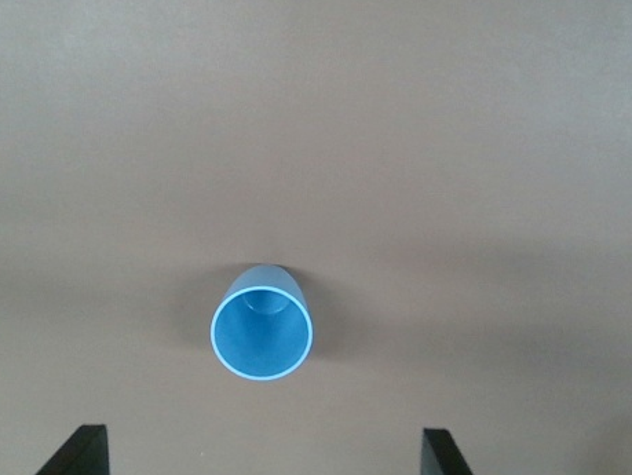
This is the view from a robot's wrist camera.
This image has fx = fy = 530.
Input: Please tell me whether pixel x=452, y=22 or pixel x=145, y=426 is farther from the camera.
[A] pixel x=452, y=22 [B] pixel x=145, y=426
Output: B
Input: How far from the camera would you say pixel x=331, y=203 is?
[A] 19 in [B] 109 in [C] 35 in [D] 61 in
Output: A
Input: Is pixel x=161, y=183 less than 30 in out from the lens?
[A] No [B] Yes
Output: B
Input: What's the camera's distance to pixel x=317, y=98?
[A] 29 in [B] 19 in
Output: B
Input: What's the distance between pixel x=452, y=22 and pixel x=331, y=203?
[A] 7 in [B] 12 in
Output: A
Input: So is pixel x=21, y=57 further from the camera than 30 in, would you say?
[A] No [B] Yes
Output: A
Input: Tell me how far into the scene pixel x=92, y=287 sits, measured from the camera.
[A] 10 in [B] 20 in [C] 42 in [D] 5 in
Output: B
